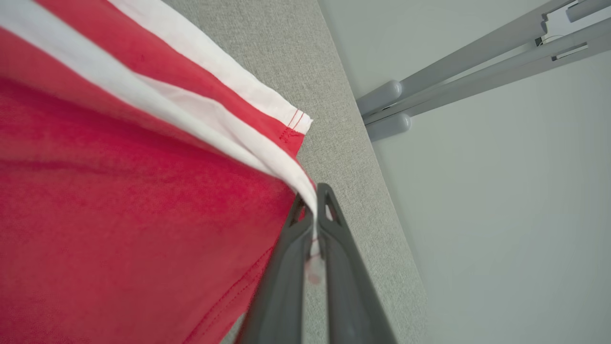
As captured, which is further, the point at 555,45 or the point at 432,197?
the point at 432,197

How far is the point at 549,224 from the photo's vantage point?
359mm

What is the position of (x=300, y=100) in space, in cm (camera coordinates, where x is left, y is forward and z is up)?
(0.4, 22.6, 6.8)

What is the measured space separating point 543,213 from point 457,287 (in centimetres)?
27.3

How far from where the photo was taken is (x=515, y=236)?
1.326 ft

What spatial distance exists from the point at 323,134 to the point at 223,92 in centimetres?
10.7

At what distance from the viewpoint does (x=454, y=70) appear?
379 millimetres

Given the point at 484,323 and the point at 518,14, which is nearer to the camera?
the point at 518,14

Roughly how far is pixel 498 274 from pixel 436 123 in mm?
325

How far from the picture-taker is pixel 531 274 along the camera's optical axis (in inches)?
15.99

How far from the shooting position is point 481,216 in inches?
17.18

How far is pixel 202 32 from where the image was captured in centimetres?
16.8

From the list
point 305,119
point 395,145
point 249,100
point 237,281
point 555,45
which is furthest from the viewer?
point 395,145

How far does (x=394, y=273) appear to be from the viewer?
11.03 inches

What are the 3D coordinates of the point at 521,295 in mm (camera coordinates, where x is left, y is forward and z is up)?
(-415, 433, -240)

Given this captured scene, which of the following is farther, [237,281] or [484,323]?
[484,323]

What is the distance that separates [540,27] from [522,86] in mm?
75

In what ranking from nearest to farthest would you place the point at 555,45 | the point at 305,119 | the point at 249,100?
the point at 249,100, the point at 305,119, the point at 555,45

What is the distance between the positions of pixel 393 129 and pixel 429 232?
25.2cm

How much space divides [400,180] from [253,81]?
17.67 inches

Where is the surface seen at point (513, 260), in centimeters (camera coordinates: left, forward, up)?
(-38.4, 42.1, -16.5)

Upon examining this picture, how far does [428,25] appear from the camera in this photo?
0.39 meters

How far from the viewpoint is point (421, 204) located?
1.721ft
